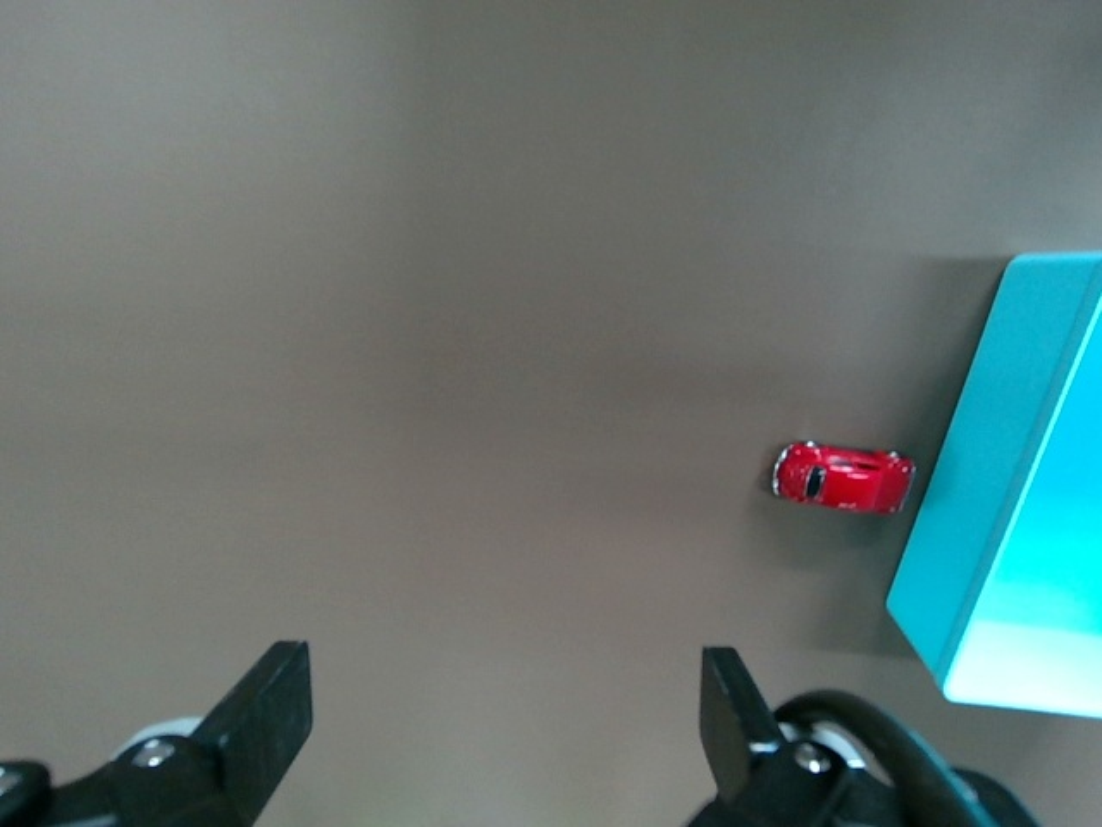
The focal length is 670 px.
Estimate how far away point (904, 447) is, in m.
0.522
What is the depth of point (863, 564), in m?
0.552
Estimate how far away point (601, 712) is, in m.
0.582
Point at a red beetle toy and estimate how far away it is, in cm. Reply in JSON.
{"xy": [835, 478], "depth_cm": 49.5}
